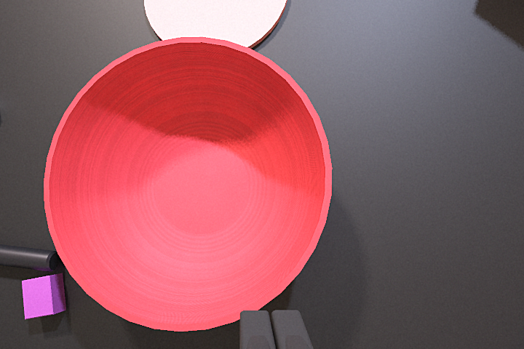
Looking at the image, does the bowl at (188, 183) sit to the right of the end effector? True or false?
false

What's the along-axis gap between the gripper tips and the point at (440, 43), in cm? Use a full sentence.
For the fingertips to be even with the point at (440, 43), the arm must advance 11.5cm.

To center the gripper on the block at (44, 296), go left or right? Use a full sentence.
Relative to the gripper, the block at (44, 296) is on the left.

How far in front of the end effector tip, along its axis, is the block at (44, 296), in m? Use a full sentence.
In the pointing direction, the distance still to close between the jaws and the block at (44, 296) is 0.098m.

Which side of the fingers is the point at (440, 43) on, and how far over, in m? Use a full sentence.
The left/right displacement of the point at (440, 43) relative to the tool tip is 0.111m to the right.

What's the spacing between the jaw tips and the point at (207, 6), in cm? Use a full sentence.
The point at (207, 6) is located 20.3cm from the end effector's fingertips.

